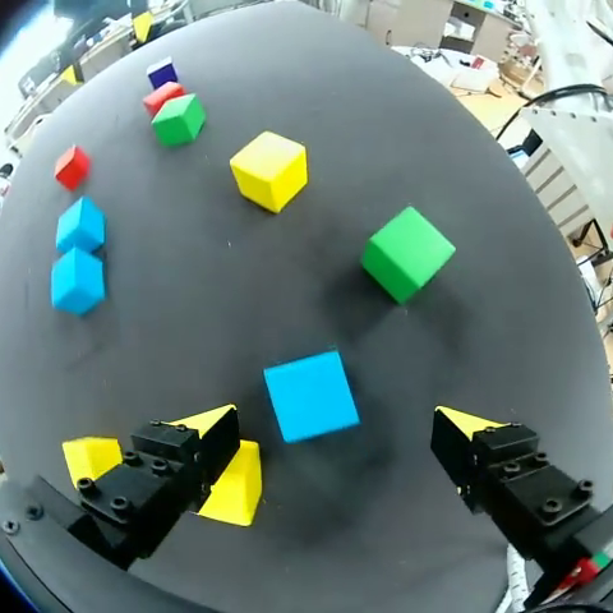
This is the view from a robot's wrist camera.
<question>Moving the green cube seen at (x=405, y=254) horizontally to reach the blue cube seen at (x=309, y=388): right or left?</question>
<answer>left</answer>
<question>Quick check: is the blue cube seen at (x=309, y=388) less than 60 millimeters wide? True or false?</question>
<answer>True.</answer>
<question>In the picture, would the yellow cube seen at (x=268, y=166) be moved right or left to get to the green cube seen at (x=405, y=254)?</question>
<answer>right</answer>
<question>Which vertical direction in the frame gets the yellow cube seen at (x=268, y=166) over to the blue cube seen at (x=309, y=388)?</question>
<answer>down</answer>
